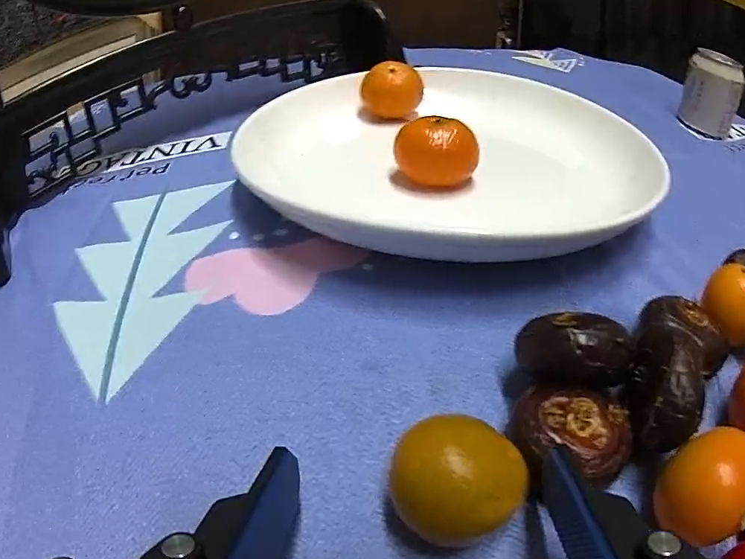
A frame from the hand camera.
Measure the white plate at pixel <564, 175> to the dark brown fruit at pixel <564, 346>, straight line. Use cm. 17.4
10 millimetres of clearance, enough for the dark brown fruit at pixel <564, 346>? Nope.
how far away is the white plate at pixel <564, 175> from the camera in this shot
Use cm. 26.6
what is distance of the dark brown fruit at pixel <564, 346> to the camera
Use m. 0.134
